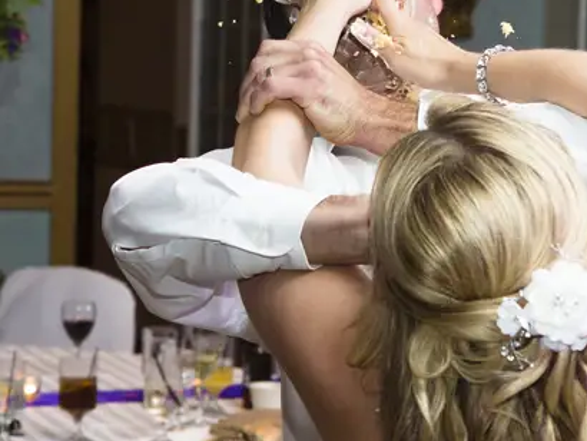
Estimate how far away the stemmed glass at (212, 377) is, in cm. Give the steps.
Opposite edges: (209, 333), (215, 409)
Actual span ≈ 16.0 cm
Apparent span = √((215 − 209)² + (409 − 333)²) = 76 px
Focal length ≈ 1750 px
Depth = focal length × actual span / apparent span = 1750 × 16.0 / 76 = 368.4 cm
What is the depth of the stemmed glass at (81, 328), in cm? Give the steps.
Opposite edges: (78, 300), (78, 350)
Actual span ≈ 10.7 cm
Apparent span = 350 − 300 = 50 px
Depth = focal length × actual span / apparent span = 1750 × 10.7 / 50 = 374.5 cm
